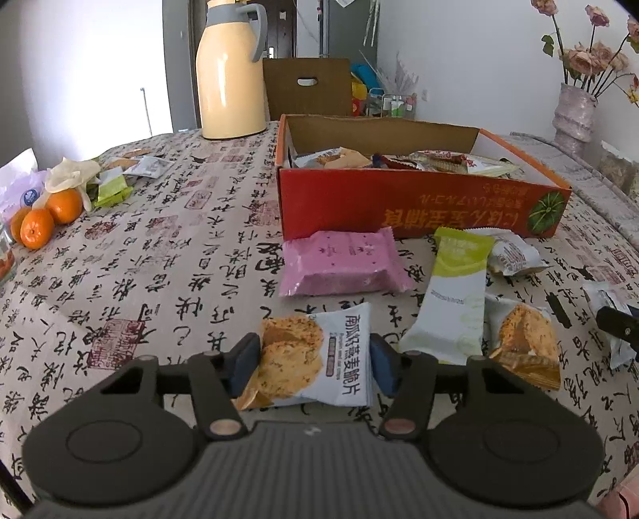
**Question:** Out of the pink packet at (340, 264) and the yellow thermos jug, which is closer in?
**Answer:** pink packet

**Question:** Which is at less depth: the small white packet at (511, 256) or the cracker packet at (296, 359)?
**Answer:** cracker packet

**Question:** So how far away from us is the open red box in this picture? Answer in inches.
**Answer:** 9.5

